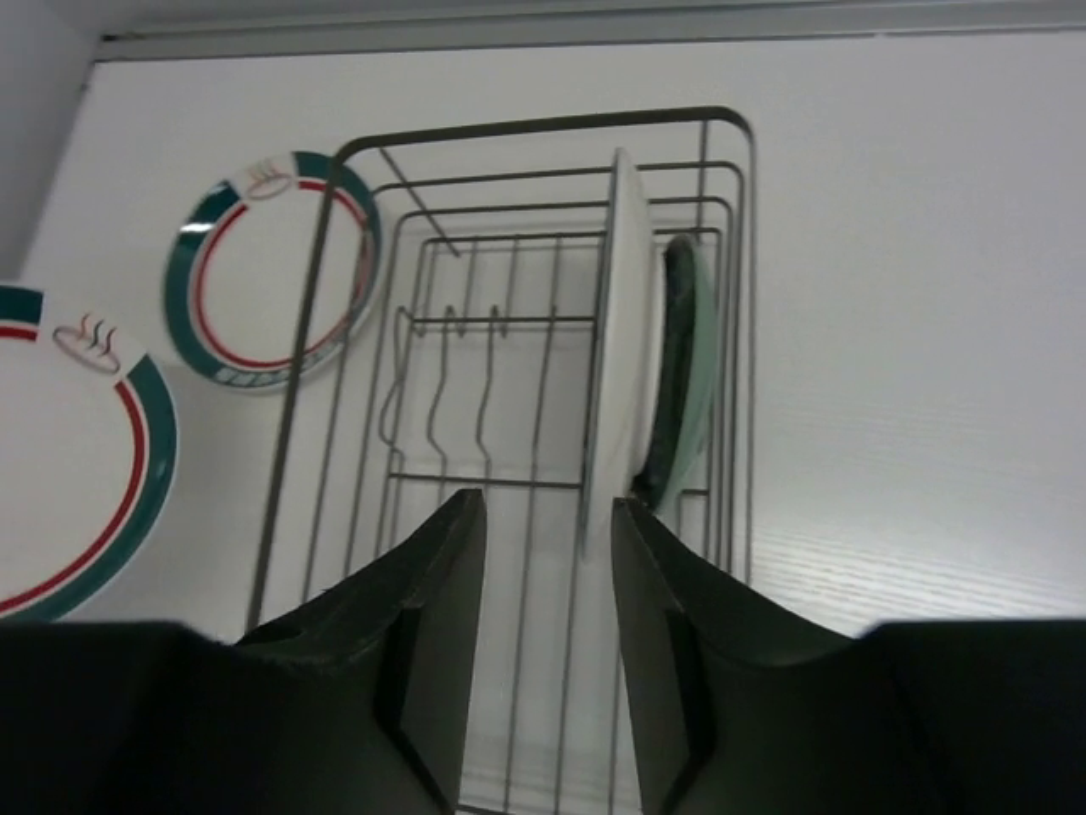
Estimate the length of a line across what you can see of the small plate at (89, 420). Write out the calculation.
Physical span ~ 15.4 cm
Opposite edges: (89, 311), (89, 596)
Apparent span = 596 - 311 = 285 px
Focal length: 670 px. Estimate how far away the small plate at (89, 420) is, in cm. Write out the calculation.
Depth = focal length * physical span / apparent span = 670 * 15.4 / 285 = 36.2 cm
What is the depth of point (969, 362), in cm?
39.2
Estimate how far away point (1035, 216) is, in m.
0.40
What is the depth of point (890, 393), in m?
0.40
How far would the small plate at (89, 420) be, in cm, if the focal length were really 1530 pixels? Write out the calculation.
Depth = focal length * physical span / apparent span = 1530 * 15.4 / 285 = 82.7 cm
